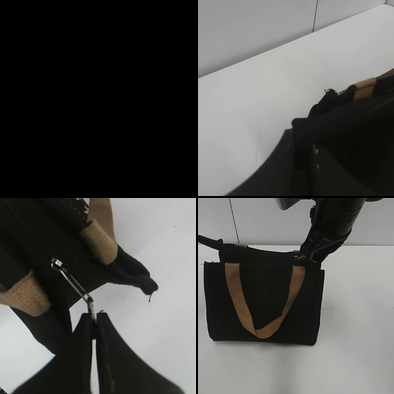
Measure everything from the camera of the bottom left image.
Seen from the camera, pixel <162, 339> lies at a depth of 35.1 cm.
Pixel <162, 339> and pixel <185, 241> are 16.8 cm apart.
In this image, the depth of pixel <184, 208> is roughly 30.9 cm.
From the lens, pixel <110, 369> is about 6.8 cm away.
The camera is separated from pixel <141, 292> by 33.0 cm.
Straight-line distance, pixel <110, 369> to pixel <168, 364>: 33.3 cm.
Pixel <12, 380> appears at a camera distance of 33.3 cm.
